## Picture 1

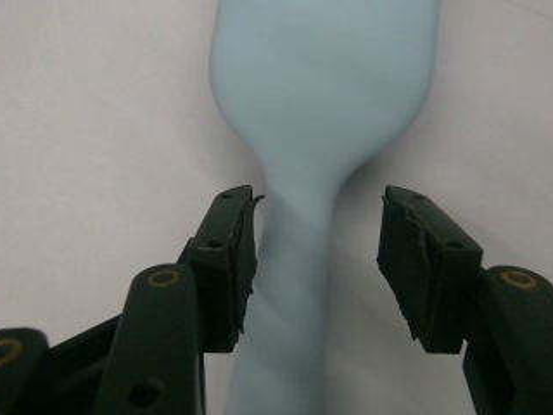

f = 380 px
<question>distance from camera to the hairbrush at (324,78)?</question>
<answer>96 millimeters.</answer>
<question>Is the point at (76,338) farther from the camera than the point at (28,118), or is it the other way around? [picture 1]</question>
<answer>The point at (28,118).</answer>
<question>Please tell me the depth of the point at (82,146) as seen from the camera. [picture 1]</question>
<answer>155 millimeters.</answer>
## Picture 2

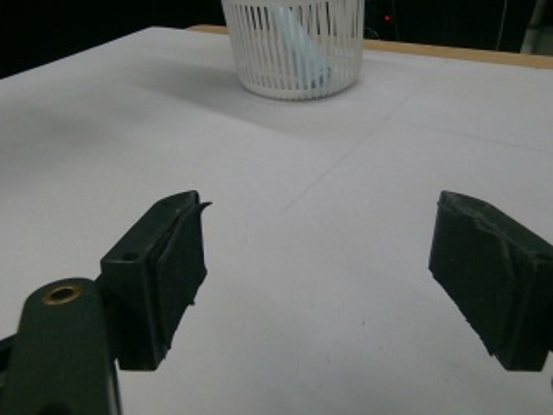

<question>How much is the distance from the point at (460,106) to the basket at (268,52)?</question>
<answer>163 millimeters.</answer>
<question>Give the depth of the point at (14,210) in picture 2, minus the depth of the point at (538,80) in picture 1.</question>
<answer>119 millimeters.</answer>
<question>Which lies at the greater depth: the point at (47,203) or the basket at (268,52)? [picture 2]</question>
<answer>The basket at (268,52).</answer>
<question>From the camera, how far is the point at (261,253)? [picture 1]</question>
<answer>105 millimeters.</answer>
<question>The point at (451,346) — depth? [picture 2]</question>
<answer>147 millimeters.</answer>
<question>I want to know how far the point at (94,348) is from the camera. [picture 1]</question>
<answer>65 millimeters.</answer>
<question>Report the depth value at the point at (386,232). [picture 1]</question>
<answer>99 millimeters.</answer>
